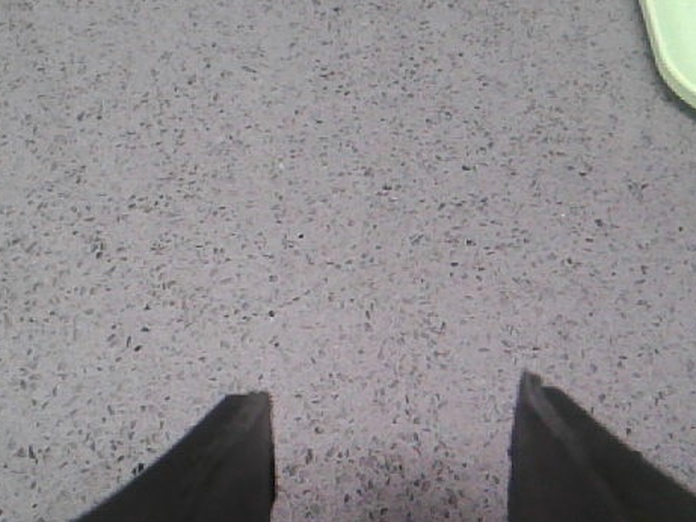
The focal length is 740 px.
Please tell me the depth of point <302, 186> as seen from the camera.
(a) 27.3 centimetres
(b) 120.1 centimetres
(c) 57.3 centimetres
=> (a)
Please tell me the depth of point <175, 287> as seen from the camera.
(a) 25.2 centimetres
(b) 38.0 centimetres
=> (a)
Please tell me the depth of point <71, 138> as seen from the camera.
(a) 28.7 centimetres
(b) 123.7 centimetres
(c) 59.6 centimetres
=> (a)
